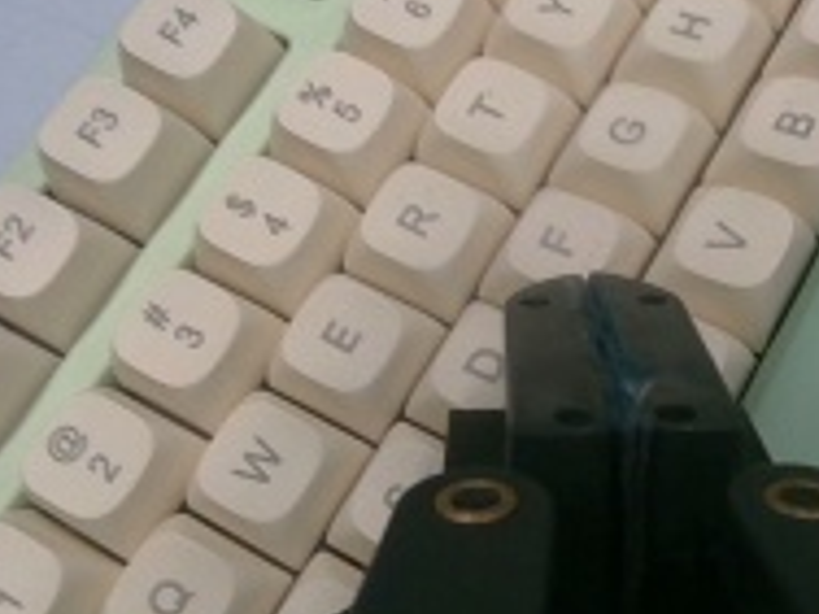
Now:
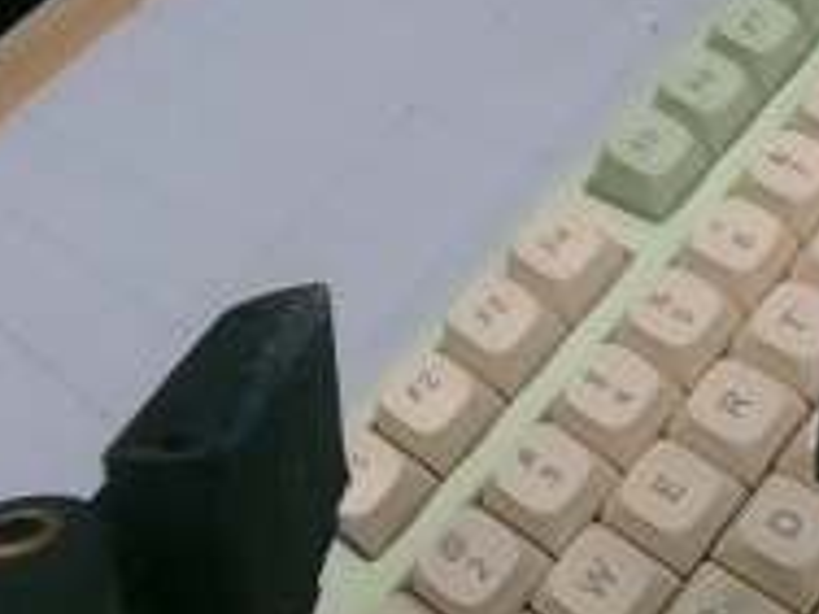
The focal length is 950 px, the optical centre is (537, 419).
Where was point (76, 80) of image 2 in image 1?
out of view
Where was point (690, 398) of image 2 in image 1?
[364, 217]
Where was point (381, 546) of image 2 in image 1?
out of view
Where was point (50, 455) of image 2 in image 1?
out of view
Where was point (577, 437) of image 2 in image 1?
[222, 283]
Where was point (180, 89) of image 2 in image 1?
out of view
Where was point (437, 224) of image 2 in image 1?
[75, 30]
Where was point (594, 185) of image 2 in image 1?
out of view
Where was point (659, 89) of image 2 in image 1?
out of view
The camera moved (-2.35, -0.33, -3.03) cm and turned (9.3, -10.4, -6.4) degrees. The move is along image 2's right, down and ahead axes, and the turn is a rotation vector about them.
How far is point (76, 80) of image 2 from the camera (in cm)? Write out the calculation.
Same point in image 1: out of view, so can't triangulate
Estimated depth: about 33.4 cm
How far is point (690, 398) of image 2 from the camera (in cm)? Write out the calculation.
Same point in image 1: (364, 217)
Lens distortion: small
With the camera's turn undone = (364, 217) rotated by (-9.3, 10.4, 6.4) degrees = (554, 368)
Shift in x = 554 - 690 = -136 px
Pixels from centre = 554 - 537 = 17 px
Depth = (focal length * move right - pixels from centre * move ahead) / shift = (950 * (-2.35) - 17 * (-3.03)) / (-136) = (-2232.5 - (-51.51)) / (-136) = -2180.99 / (-136) = 16.0 cm
